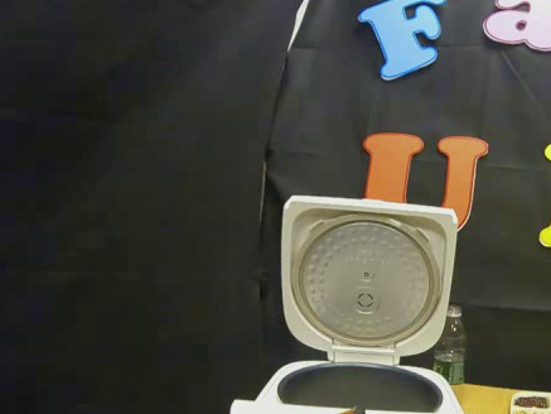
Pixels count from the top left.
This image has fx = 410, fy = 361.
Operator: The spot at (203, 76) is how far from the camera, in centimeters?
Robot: About 94.8 centimeters.
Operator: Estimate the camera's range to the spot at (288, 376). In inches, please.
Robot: About 17.9 inches.
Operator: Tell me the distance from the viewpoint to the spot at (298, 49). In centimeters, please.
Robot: About 113.7 centimeters.
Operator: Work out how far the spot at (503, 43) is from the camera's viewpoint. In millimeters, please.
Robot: About 825 millimeters.
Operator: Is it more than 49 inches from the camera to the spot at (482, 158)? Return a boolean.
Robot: False
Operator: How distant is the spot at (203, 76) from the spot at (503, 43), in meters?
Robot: About 0.751 meters.
